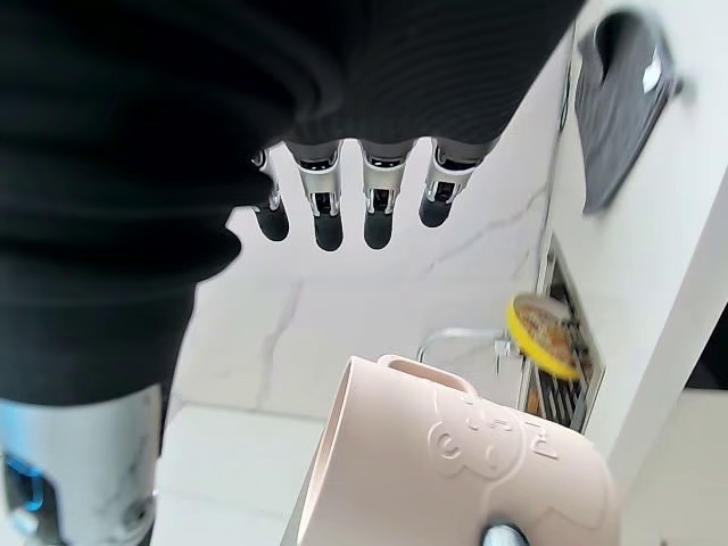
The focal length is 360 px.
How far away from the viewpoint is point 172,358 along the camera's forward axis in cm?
6.6

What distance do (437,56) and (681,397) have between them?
52.1 centimetres

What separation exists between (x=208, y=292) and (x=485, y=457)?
1.210m

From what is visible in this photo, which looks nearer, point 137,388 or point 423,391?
point 137,388

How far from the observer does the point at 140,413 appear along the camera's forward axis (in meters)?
0.064

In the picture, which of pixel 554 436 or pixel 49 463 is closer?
pixel 49 463

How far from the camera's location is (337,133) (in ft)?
0.261

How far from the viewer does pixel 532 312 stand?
0.663 m

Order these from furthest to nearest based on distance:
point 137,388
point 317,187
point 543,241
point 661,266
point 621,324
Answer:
point 543,241
point 621,324
point 661,266
point 317,187
point 137,388

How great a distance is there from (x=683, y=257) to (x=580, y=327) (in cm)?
28.0

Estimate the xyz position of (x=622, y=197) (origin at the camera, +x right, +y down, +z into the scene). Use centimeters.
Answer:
(32.0, -10.7, 41.9)

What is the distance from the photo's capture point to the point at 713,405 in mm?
392

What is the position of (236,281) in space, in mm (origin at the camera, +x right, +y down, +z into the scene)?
(-367, -25, 1159)

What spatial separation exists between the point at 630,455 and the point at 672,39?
42.6 cm

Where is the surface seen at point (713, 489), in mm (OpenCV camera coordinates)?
(488, 269, 465)

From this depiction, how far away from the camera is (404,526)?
0.413ft

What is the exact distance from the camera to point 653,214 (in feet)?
1.134

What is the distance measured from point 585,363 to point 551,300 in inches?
8.29

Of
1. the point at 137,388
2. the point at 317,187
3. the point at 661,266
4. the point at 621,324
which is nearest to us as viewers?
the point at 137,388

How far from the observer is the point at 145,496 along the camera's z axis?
0.075 m

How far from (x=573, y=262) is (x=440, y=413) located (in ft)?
1.923

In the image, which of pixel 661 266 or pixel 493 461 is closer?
pixel 493 461

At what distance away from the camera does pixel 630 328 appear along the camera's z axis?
1.262 ft
